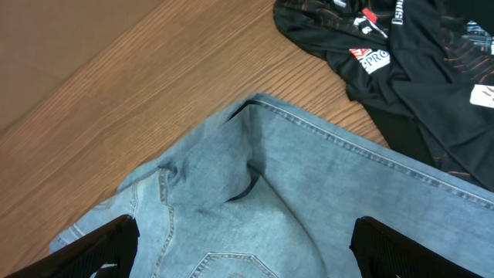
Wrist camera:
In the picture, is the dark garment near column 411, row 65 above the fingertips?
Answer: Yes.
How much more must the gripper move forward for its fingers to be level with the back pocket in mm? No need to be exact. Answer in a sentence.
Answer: For the fingertips to be even with the back pocket, the arm must advance 186 mm.
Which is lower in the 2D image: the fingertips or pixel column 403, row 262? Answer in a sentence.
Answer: In the 2D image, pixel column 403, row 262 appears lower than the fingertips.
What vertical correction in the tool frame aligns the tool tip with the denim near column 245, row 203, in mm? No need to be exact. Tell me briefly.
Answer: Shift 175 mm down.
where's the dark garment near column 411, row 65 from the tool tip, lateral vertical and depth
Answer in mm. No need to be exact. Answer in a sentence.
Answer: The end effector reaches the dark garment near column 411, row 65 with its fingertips after moving 221 mm right, 22 mm up and 273 mm forward.
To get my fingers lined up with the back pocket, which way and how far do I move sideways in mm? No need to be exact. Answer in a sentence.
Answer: Seen from the wrist camera, the back pocket is offset from the fingertips by 35 mm left.
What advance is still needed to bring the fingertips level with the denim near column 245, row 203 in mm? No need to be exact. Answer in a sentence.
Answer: The forward offset of the denim from the gripper's fingertips along the gripper's pointing direction is 231 mm.
